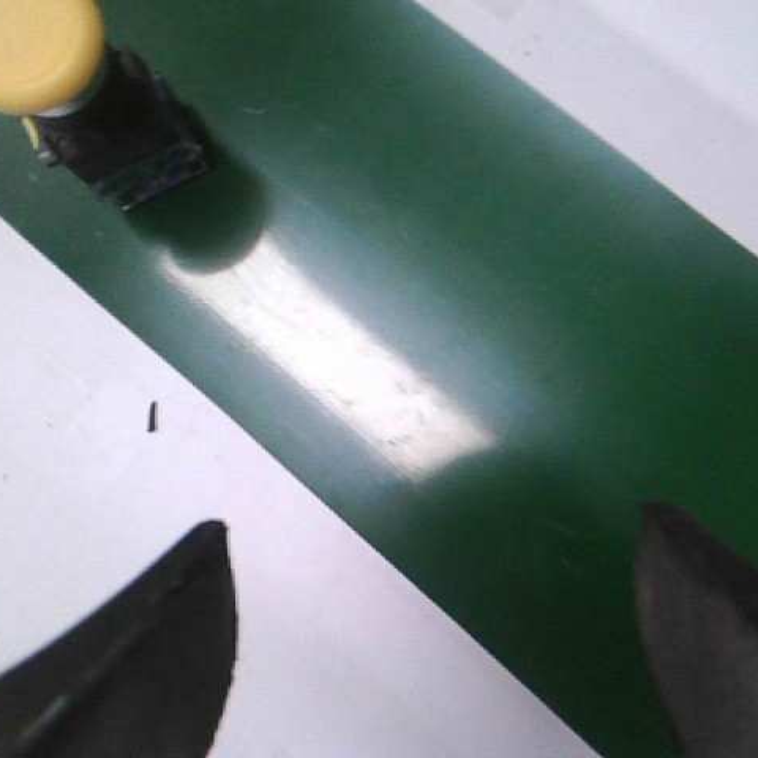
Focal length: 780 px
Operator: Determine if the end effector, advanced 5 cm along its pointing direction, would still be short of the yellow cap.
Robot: Yes.
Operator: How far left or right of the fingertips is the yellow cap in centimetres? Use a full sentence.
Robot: The lateral offset of the yellow cap from the gripper fingertips is 8.4 cm to the left.
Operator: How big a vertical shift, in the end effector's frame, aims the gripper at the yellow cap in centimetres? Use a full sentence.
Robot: Relative to where the jaws point in the wrist view, the yellow cap is 7.3 cm up.
